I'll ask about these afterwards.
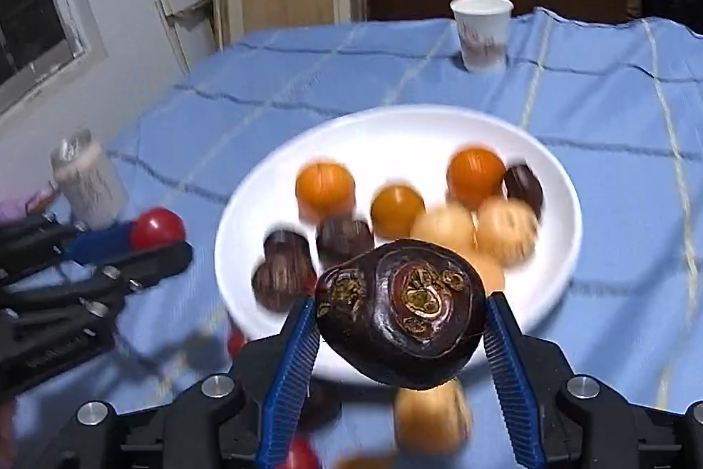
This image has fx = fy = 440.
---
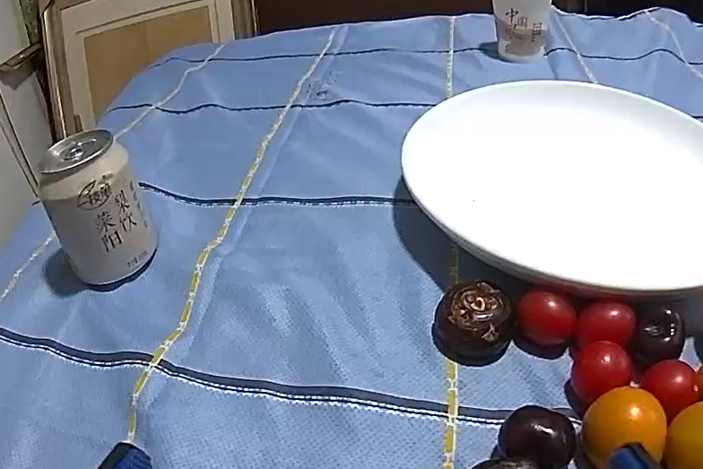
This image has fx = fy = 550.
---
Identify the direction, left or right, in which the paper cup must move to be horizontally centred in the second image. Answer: left
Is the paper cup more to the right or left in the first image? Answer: right
